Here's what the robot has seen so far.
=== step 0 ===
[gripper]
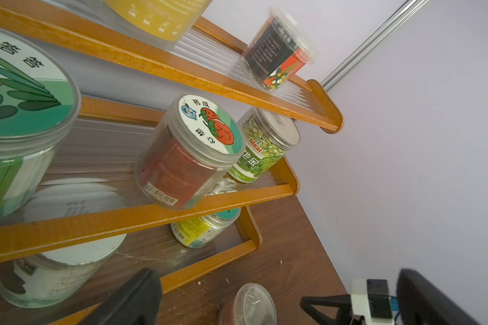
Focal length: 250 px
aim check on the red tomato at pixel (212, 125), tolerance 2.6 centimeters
no
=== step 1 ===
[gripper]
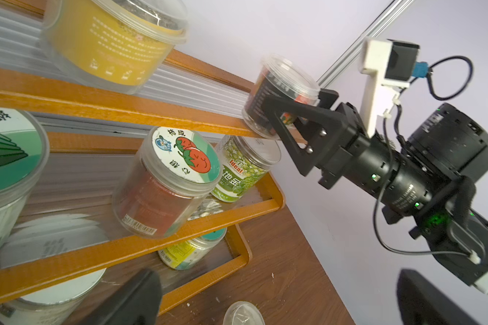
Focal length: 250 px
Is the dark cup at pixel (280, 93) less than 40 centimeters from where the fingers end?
yes
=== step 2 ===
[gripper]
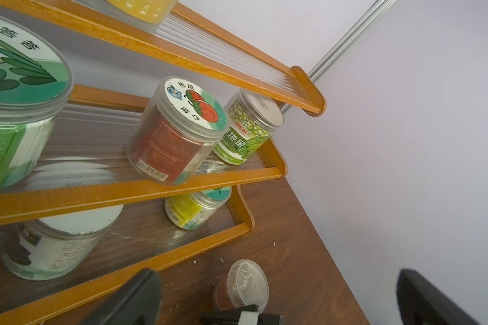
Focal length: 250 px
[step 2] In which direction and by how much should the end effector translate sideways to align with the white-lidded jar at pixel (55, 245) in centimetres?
20.8 centimeters to the left, approximately.
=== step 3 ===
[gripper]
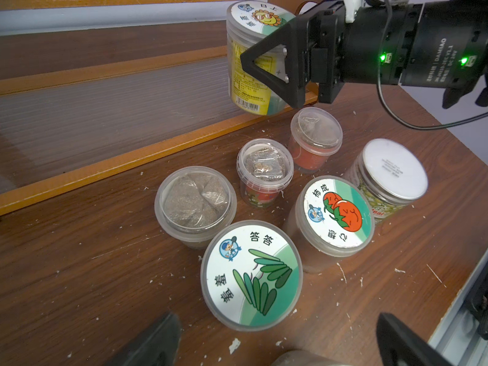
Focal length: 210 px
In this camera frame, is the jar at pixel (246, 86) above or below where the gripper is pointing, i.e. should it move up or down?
It's up.
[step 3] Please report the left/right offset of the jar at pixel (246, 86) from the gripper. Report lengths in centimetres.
Around 3.6 centimeters to the left.
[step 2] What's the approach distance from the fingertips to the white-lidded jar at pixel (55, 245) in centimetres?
10.1 centimeters ahead.
